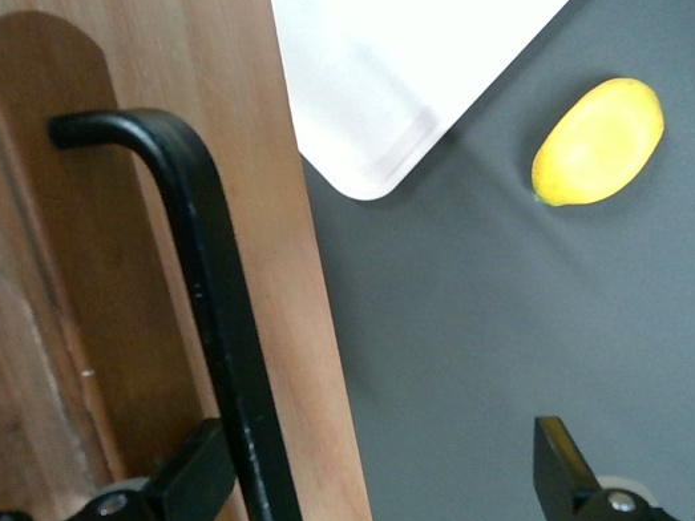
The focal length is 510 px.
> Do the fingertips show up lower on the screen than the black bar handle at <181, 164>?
yes
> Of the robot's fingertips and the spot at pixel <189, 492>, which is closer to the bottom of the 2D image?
the spot at pixel <189, 492>
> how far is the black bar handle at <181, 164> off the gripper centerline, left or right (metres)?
left: 0.036
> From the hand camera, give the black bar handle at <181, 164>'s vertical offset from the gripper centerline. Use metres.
up: 0.077
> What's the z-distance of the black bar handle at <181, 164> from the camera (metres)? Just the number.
0.103
